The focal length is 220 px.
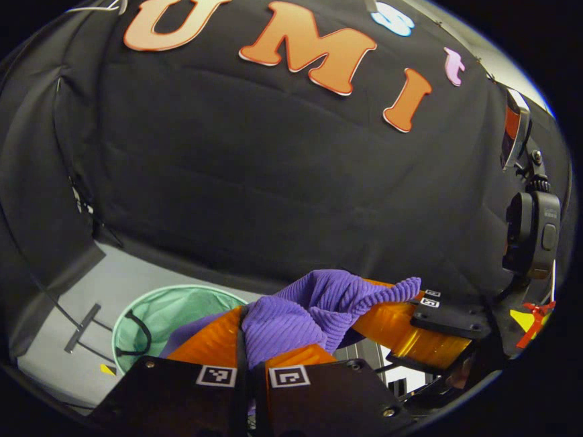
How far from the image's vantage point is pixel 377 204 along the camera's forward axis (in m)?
0.825

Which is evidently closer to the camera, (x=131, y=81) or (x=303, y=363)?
(x=303, y=363)

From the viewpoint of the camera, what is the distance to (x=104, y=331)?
0.384m

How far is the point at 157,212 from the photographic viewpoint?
679 millimetres

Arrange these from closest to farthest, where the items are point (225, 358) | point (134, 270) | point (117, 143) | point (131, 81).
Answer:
point (225, 358) → point (131, 81) → point (117, 143) → point (134, 270)

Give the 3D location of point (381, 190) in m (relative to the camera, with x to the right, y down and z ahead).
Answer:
(0.358, -0.121, 0.789)

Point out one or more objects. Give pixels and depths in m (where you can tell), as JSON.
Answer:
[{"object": "black cloth wall", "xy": [255, 194], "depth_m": 0.712}, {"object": "green mesh hamper", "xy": [175, 311]}]

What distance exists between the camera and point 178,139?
54.3 cm

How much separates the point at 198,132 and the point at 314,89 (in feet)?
1.245

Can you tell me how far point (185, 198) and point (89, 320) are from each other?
0.607m

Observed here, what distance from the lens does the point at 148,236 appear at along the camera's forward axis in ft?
2.416

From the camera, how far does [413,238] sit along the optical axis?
32.23 inches

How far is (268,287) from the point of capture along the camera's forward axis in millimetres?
995

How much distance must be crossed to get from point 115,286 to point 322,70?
3.502ft

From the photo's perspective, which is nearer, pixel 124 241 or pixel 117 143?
pixel 117 143

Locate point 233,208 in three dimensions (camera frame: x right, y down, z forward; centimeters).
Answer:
(-20.2, -3.9, 73.3)

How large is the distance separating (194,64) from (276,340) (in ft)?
2.256

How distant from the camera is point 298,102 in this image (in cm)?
54.7
